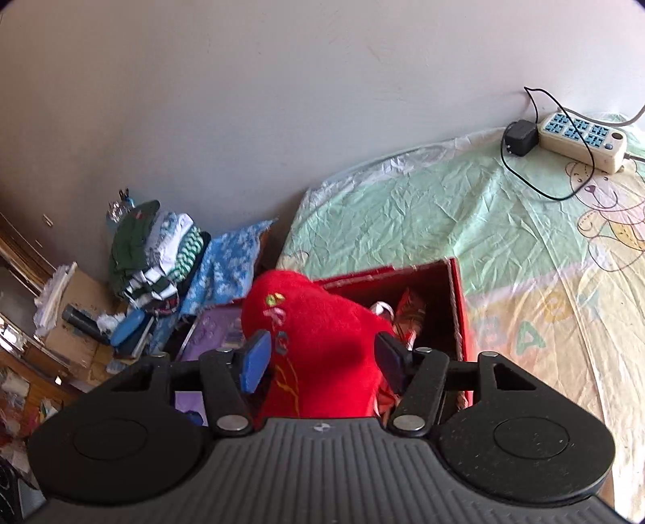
From the viewpoint of this photo, pixel [183, 143] is 65 centimetres away.
The nearer to the camera, of pixel [120, 173] and pixel [516, 423], is pixel [516, 423].
From where the picture was taken, pixel [134, 98] is about 56 centimetres away.
The range from the camera to pixel [292, 200] is 73 centimetres.
